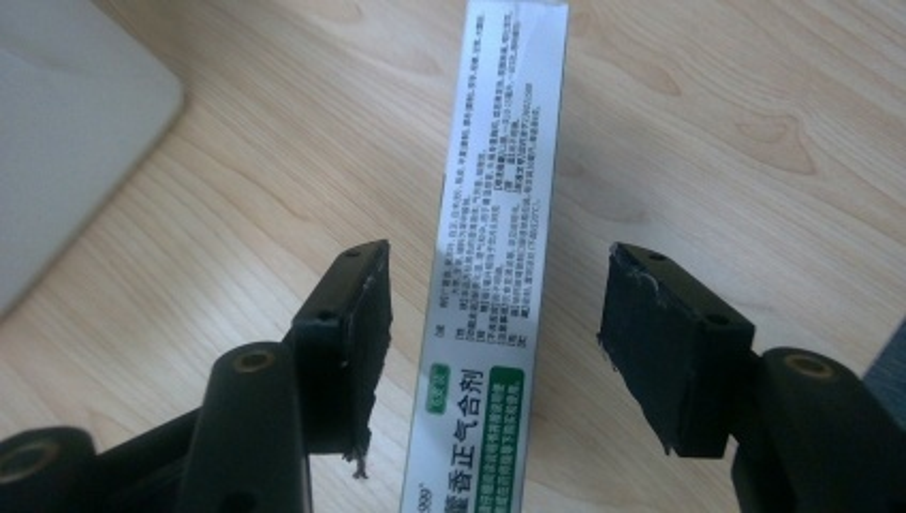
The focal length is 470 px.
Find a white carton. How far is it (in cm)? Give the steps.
Position in the image: (477, 368)
Endpoints: (437, 251), (543, 264)
Span in the image = √((543 − 437)² + (264 − 251)²) = 107 px
Real span ≈ 2.1 cm
Distance from the camera = focal length × real span ÷ span in the image = 470 × 2.1 ÷ 107 = 9.2 cm
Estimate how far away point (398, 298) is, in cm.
20.7
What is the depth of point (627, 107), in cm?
21.2
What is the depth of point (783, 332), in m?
0.19
